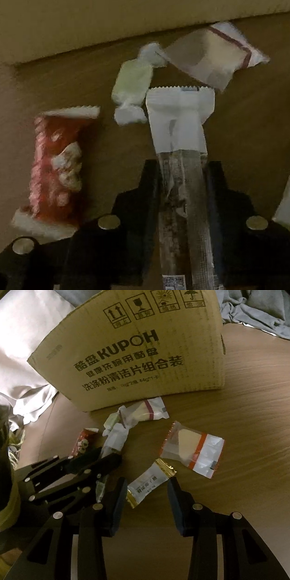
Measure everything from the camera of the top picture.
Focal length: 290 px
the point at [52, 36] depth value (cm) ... 13.7
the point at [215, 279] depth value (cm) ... 10.5
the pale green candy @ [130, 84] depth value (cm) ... 14.2
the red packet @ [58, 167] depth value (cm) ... 11.7
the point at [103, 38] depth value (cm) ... 15.0
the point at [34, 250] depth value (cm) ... 7.5
